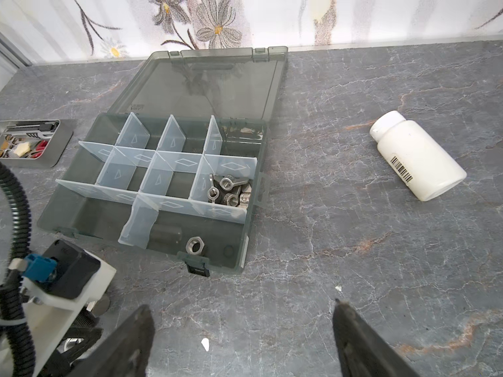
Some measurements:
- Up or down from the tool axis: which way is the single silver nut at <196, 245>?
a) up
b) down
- b
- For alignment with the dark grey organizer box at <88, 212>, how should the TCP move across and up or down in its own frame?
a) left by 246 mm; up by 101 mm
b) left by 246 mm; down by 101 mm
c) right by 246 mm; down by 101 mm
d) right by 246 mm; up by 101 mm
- b
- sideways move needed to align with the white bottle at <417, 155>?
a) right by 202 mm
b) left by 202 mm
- a
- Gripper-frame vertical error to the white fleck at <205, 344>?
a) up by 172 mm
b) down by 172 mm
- b
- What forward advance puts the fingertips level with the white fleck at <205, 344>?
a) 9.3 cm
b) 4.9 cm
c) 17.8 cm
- a
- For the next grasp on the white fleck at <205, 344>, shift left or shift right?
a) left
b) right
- a
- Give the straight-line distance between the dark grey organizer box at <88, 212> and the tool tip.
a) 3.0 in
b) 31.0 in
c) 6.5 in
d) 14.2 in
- d
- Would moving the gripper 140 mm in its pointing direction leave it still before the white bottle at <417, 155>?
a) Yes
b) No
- a
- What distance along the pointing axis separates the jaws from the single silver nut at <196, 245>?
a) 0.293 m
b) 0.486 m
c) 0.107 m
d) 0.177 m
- d
